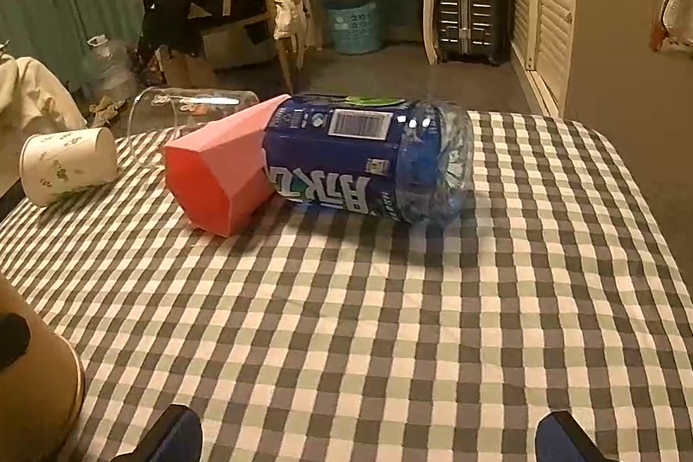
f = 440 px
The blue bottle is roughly 2.5 inches across.
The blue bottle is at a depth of 8.1 inches.
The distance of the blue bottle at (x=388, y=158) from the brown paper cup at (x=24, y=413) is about 8.2 inches.
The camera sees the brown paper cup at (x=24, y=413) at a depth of 5.5 inches.
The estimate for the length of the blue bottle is 4.6 inches.
